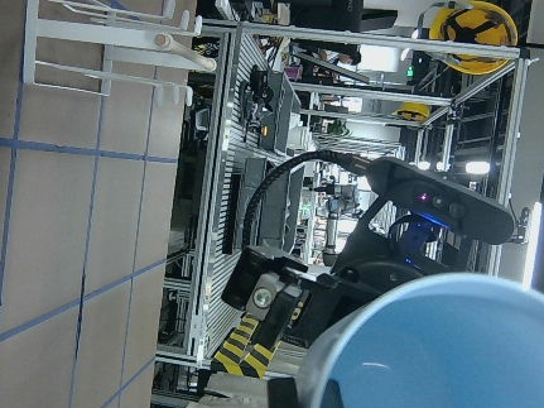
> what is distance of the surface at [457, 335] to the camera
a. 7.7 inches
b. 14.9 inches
a.
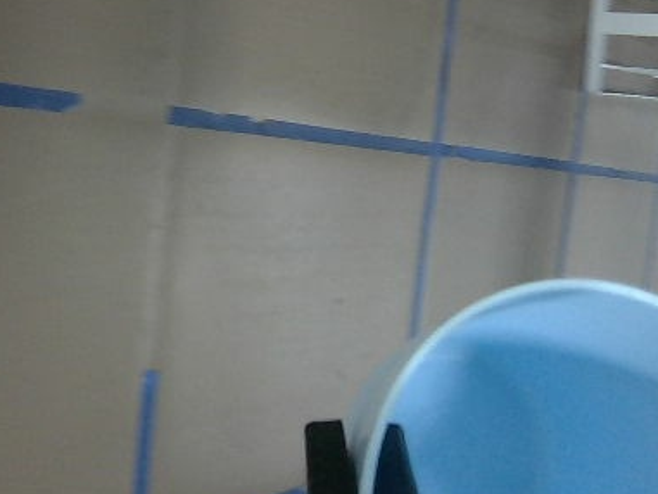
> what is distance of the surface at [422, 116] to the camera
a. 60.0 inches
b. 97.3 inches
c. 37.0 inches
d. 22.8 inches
d.
